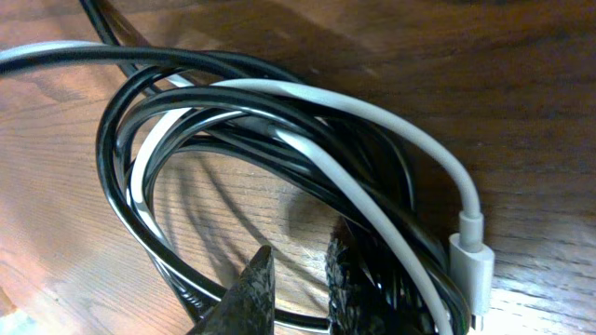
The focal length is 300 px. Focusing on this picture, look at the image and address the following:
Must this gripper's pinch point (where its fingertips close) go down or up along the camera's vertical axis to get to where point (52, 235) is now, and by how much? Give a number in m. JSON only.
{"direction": "down", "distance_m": 0.027}

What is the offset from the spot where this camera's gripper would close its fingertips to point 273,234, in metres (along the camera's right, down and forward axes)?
(-0.008, -0.011, 0.013)

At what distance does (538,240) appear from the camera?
0.064 m

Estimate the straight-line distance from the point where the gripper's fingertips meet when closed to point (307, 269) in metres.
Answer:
0.013

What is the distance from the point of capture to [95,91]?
127 millimetres

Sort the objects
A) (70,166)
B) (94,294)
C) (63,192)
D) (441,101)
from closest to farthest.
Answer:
1. (441,101)
2. (70,166)
3. (63,192)
4. (94,294)

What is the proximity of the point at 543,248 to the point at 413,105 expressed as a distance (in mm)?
42

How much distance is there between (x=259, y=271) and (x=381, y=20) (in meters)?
0.065

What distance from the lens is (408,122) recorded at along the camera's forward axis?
2.43 inches

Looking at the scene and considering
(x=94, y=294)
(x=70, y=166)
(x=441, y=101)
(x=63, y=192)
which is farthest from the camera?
(x=94, y=294)

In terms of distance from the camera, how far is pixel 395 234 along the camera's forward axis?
6.2 cm

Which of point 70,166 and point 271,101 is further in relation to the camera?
point 70,166

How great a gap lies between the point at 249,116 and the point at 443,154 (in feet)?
0.141

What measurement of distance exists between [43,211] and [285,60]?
0.275 meters

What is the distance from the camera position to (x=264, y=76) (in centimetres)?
7.3

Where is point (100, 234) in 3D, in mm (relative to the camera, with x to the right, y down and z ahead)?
(-131, 46, 202)

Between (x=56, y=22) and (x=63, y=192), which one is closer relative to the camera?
(x=56, y=22)

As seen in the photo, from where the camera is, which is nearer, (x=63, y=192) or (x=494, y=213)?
(x=494, y=213)

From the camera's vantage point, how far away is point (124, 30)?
0.101 m

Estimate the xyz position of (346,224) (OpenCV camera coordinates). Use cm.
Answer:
(1.5, 1.6, 8.5)

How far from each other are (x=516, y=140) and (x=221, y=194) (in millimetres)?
91

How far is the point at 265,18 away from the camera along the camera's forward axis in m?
0.073

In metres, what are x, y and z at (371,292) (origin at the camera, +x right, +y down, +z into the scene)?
(0.016, 0.027, 0.065)

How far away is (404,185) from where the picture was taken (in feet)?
0.223

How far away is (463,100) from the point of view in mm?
60

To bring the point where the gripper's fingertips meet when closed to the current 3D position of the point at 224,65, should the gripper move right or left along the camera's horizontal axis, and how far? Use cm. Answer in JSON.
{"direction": "left", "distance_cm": 1.7}

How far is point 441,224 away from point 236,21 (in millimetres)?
73
